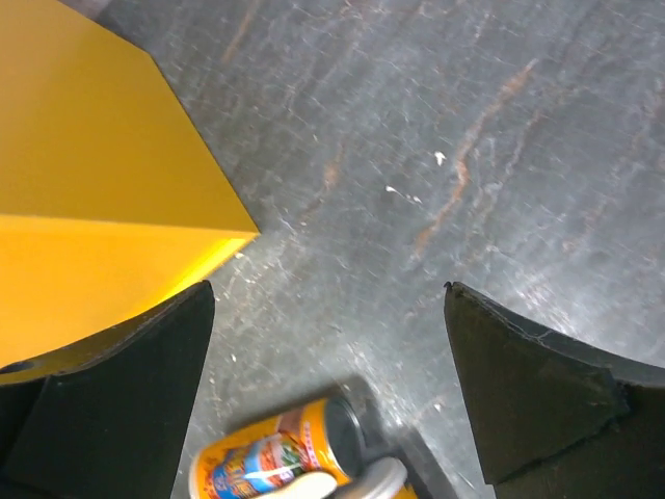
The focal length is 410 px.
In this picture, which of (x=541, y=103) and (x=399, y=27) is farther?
(x=399, y=27)

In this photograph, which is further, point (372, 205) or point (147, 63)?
point (147, 63)

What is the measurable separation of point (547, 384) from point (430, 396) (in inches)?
10.88

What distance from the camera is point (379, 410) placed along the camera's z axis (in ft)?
1.15

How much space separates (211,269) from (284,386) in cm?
13.2

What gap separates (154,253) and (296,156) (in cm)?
15.2

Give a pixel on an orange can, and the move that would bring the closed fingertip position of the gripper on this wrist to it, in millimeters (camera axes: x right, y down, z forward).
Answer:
(275, 457), offset (-42, 144, 164)

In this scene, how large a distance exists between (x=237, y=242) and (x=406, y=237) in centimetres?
15.9

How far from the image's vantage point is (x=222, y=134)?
406 mm

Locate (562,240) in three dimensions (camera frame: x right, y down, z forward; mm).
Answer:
(174, -8, 304)

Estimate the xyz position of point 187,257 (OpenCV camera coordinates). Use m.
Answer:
(-0.132, 0.006, 0.369)

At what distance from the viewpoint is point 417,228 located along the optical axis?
1.117ft

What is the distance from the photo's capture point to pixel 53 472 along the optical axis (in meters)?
0.07

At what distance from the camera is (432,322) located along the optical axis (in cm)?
33.6

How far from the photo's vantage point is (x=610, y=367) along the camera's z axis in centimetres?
7.6

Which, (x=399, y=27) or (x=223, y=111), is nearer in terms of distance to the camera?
(x=399, y=27)

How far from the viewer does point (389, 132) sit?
348 millimetres

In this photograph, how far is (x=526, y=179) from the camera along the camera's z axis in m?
0.31
